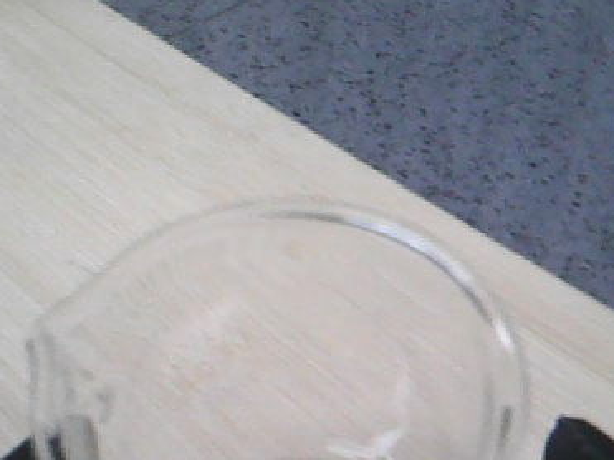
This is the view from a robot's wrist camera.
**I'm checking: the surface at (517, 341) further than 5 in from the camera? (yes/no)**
Yes.

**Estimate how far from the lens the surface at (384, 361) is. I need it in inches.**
6.1 in.

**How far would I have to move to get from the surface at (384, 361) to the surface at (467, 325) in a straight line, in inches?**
0.8 in.

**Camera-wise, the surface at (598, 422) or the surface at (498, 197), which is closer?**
The surface at (598, 422).

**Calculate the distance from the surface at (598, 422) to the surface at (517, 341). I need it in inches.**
0.9 in.

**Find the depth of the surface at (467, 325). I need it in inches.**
6.4 in.

